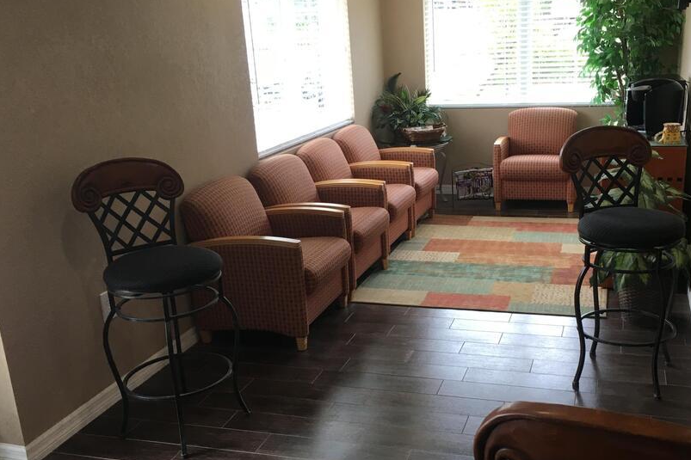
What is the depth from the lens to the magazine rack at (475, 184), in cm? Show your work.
Edges: (453, 184), (493, 184)
Real size across the line of sight ~ 36.8 cm
Size in pixels = 493 - 453 = 40 px
Focal length ~ 740 px
Distance from the camera = focal length * real size / size in pixels = 740 * 36.8 / 40 = 680.8 cm
